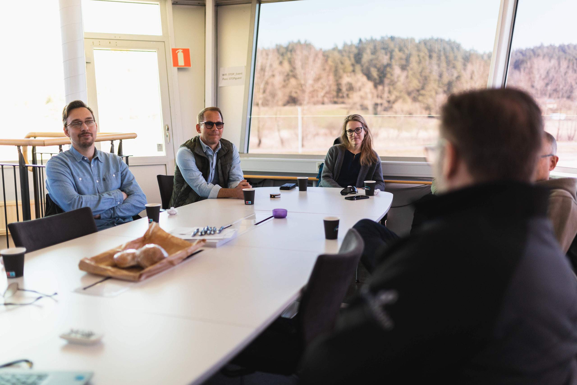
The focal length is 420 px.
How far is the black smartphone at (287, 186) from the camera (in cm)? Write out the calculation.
Edge pixels: (280, 186), (295, 186)
Actual size across the view ≈ 12.9 cm
Apparent size = 295 - 280 = 15 px
Distance = focal length * actual size / apparent size = 420 * 12.9 / 15 = 361.2 cm
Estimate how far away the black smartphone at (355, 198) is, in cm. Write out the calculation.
Edge pixels: (344, 199), (368, 196)
Actual size across the view ≈ 17.3 cm
Apparent size = sqrt((368 - 344)^2 + (199 - 196)^2) = 24 px
Distance = focal length * actual size / apparent size = 420 * 17.3 / 24 = 302.8 cm
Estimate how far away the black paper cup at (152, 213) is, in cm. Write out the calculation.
Edge pixels: (149, 203), (149, 223)
Actual size across the view ≈ 10.5 cm
Apparent size = 223 - 203 = 20 px
Distance = focal length * actual size / apparent size = 420 * 10.5 / 20 = 220.5 cm
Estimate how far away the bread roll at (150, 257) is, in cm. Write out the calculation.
Edge pixels: (137, 263), (163, 248)
Actual size across the view ≈ 10.7 cm
Apparent size = sqrt((163 - 137)^2 + (263 - 248)^2) = 30 px
Distance = focal length * actual size / apparent size = 420 * 10.7 / 30 = 149.8 cm
